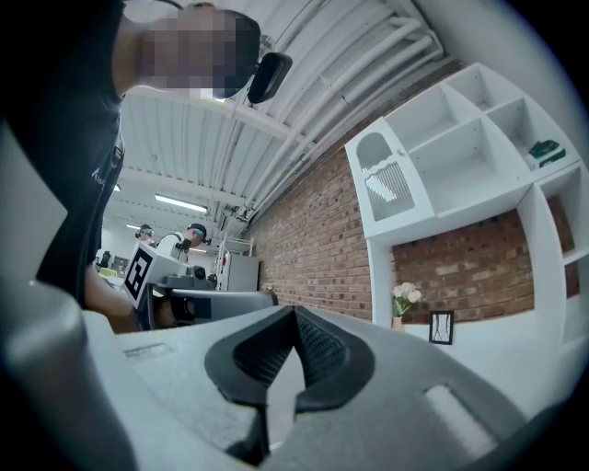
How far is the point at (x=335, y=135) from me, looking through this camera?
1.40m.

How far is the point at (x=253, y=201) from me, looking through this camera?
2.72m.

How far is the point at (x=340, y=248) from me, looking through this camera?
1.16m.

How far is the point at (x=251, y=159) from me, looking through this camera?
2.21m.

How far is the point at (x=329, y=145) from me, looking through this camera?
1.54m.

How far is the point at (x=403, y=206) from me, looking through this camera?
0.49m.

